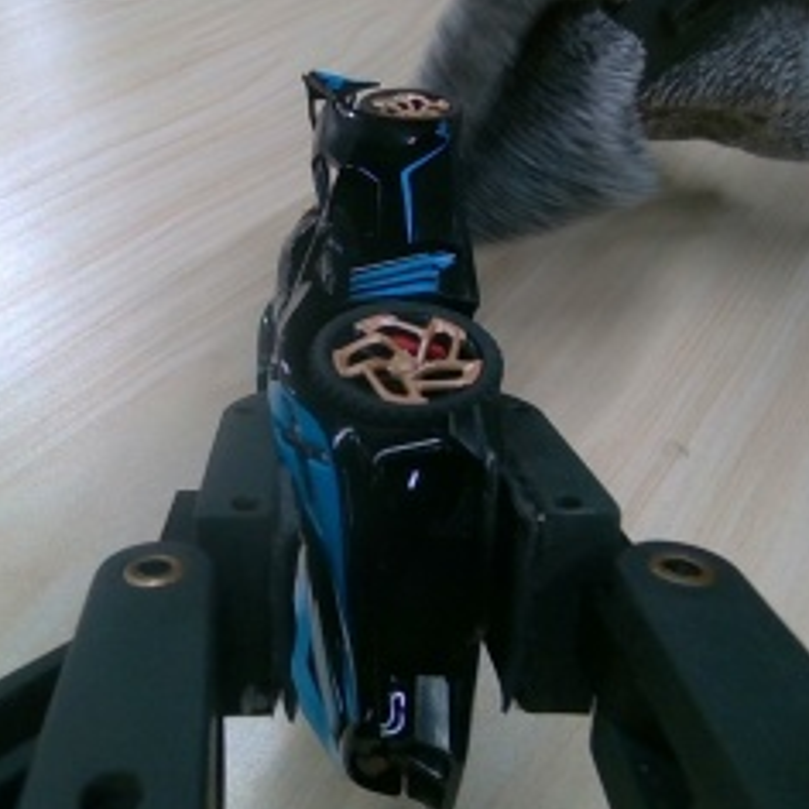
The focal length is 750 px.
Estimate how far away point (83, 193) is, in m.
0.257
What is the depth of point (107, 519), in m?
0.165
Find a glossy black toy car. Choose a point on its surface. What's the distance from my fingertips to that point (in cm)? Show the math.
Where the fingertips would meet: pixel (368, 454), depth ≈ 11.4 cm
Glossy black toy car: pixel (378, 354), depth ≈ 8.7 cm
Forward = object depth − fingertip depth = 8.7 − 11.4 = -2.7 cm
Right of the fingertips ≈ -0.1 cm
Down from the fingertips ≈ -1.3 cm
Total distance = √(forward² + right² + down²) = √((-2.7)² + (-0.1)² + (-1.3)²) = 3.0 cm
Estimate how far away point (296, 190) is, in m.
0.260
